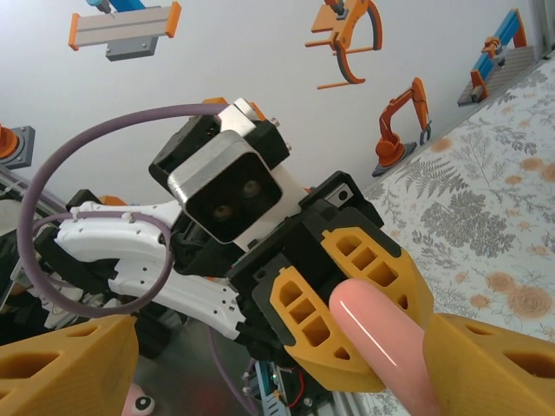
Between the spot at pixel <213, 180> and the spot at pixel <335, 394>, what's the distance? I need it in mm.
About 464 millimeters.
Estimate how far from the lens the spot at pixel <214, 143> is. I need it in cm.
Estimated at 15.8 centimeters.
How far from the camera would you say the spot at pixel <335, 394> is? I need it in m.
Roughly 0.496 meters.
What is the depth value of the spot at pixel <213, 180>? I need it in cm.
14.8 centimeters.
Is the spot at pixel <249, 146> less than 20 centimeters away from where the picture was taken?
yes
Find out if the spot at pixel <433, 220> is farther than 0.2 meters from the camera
yes
